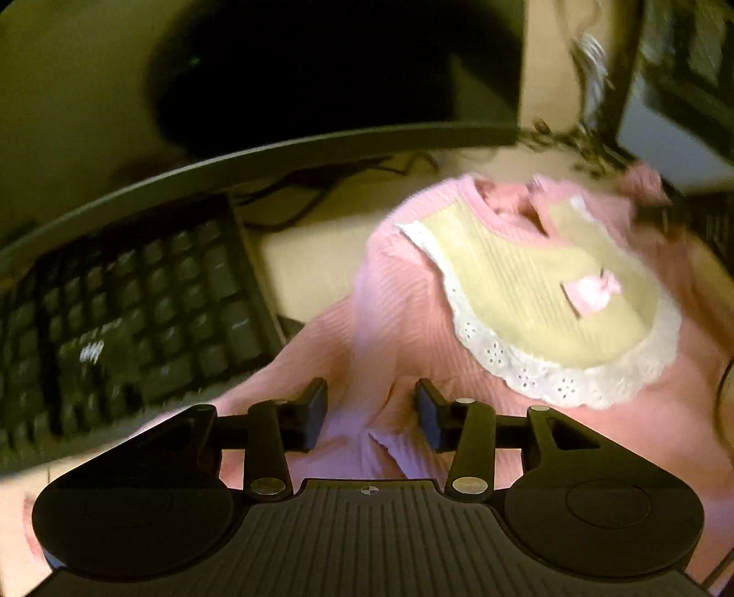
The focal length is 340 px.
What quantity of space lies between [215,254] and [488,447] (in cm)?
16.9

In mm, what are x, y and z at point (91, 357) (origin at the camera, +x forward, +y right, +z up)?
(140, -152, -27)

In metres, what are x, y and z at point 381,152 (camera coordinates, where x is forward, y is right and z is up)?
(0.185, 0.008, 0.091)

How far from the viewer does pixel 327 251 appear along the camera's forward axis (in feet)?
0.831

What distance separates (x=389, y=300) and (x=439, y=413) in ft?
0.251

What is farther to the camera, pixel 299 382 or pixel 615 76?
pixel 615 76

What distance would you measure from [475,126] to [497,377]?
154 millimetres

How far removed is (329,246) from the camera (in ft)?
0.841

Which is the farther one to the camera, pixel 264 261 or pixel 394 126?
pixel 264 261

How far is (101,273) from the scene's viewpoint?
15.8 centimetres

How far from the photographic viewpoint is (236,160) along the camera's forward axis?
15.5 cm

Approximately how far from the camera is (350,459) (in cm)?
13.9

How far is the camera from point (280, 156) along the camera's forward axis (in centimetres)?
16.4

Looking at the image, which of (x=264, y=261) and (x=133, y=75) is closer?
(x=133, y=75)

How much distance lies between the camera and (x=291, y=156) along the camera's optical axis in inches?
6.55

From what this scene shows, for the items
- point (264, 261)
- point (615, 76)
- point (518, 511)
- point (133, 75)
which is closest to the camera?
point (518, 511)

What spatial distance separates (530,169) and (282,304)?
343 millimetres

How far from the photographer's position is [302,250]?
0.825 ft

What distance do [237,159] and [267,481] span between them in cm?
15.2

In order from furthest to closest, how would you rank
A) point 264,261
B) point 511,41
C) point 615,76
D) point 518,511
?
point 615,76 → point 264,261 → point 511,41 → point 518,511

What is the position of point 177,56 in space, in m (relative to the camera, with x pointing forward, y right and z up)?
(0.105, -0.087, 0.114)

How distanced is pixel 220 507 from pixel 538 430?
0.078m

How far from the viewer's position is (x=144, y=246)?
0.560ft
